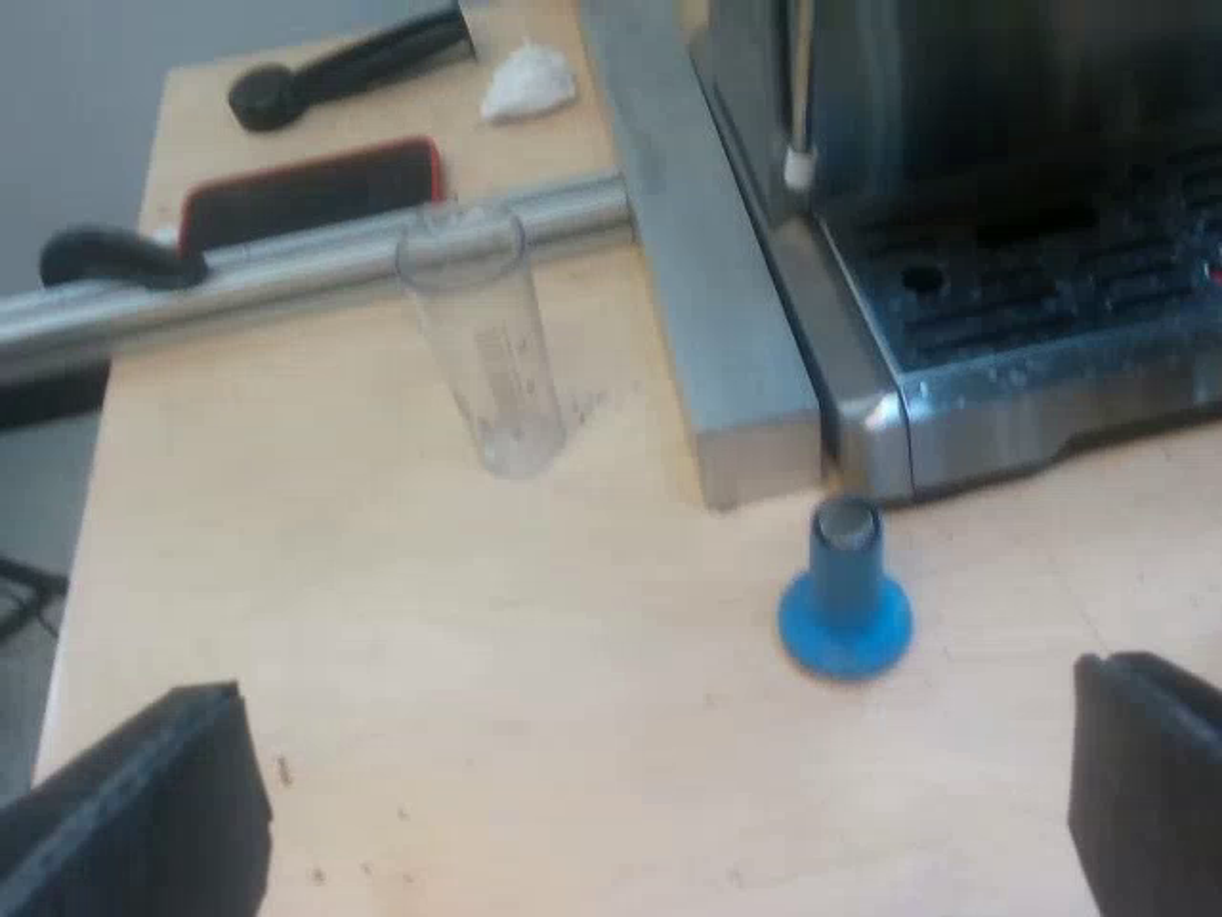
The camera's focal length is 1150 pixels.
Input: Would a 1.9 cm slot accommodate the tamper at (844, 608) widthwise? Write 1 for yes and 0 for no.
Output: 0
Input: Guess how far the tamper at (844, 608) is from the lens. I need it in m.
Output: around 0.414 m
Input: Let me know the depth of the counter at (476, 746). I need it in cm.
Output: around 43.9 cm
